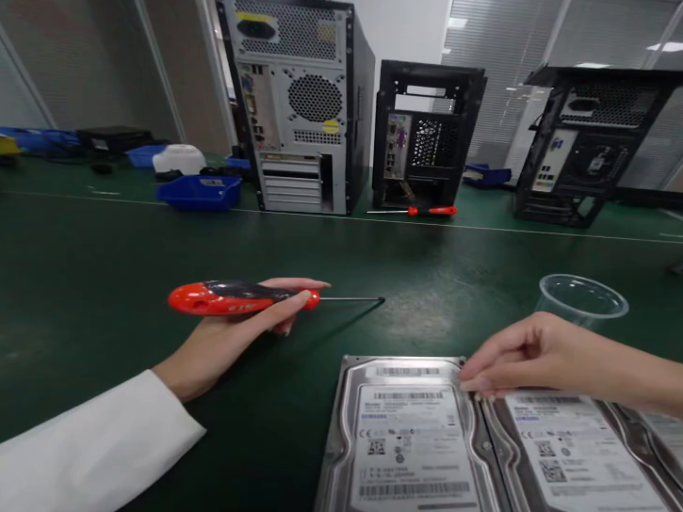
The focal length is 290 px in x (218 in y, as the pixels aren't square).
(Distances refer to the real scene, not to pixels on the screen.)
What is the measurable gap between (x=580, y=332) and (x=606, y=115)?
57.8cm

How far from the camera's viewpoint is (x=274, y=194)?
24.53 inches

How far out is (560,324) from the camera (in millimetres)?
177

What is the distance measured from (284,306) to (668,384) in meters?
0.244

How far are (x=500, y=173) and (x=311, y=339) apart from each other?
93.4 cm

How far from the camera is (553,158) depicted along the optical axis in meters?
0.505

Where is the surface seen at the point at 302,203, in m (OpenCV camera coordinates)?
(-0.074, -0.143, 0.626)

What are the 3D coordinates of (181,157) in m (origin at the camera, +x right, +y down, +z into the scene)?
(-0.420, -0.358, 0.888)

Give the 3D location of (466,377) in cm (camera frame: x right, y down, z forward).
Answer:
(8.5, 11.0, 19.3)

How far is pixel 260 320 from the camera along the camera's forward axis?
0.236m

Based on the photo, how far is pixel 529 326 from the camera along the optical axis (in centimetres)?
18.8

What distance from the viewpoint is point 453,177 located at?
0.593 m

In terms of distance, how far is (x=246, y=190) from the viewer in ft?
2.376

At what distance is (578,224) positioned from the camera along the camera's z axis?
0.565 metres

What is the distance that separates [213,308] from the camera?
0.218 m
